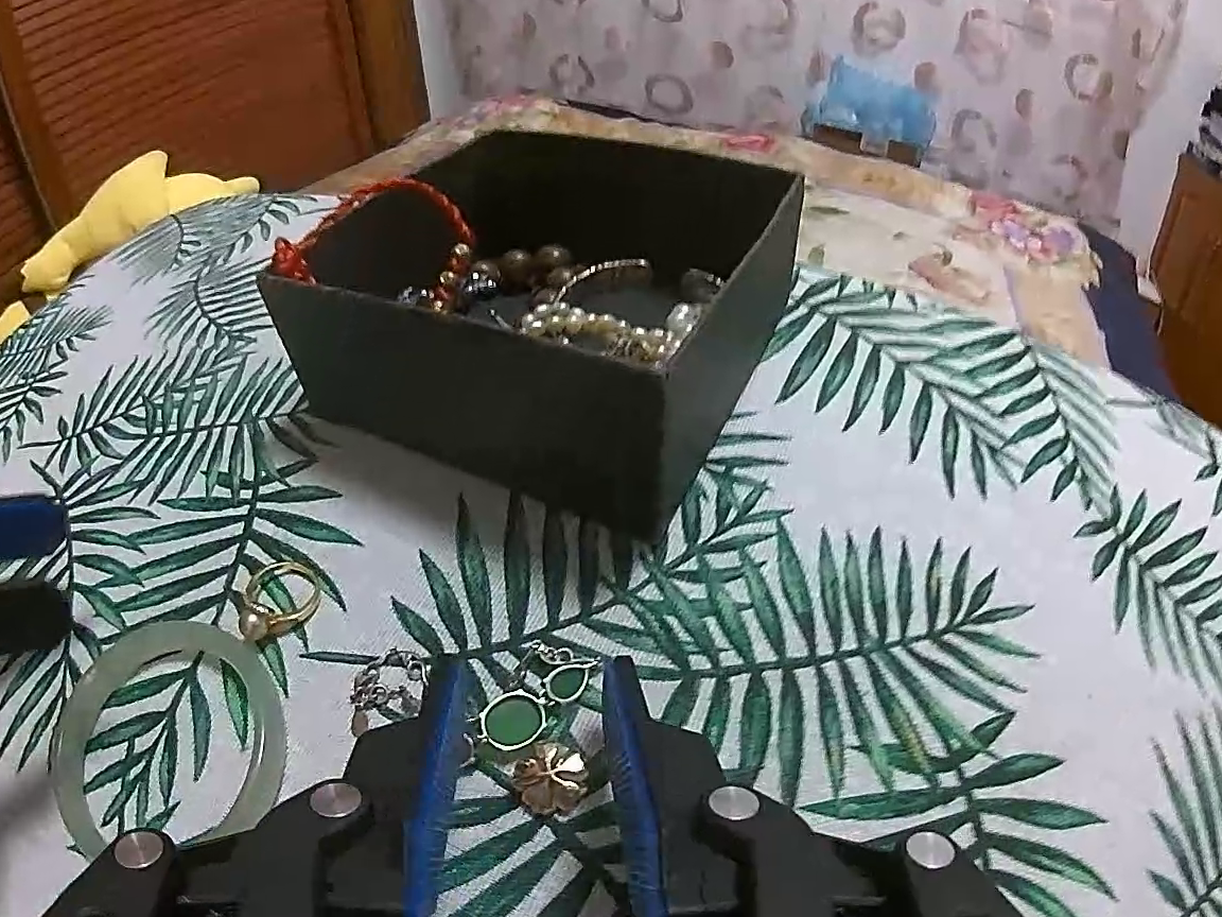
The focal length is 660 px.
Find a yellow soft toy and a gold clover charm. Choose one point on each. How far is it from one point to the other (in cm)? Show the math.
Yellow soft toy: pixel (139, 195), depth ≈ 55.6 cm
Gold clover charm: pixel (551, 780), depth ≈ 12.9 cm
Gap across the image ≈ 59.4 cm
Depth gap = 55.6 − 12.9 = 42.7 cm
Straight-line distance = √(gap across the image² + depth gap²) = √(59.4² + 42.7²) = 73.2 cm
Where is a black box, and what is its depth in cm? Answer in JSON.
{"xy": [610, 439], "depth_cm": 14.3}
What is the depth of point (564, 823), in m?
0.124
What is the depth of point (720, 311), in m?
0.140
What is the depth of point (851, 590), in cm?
15.0
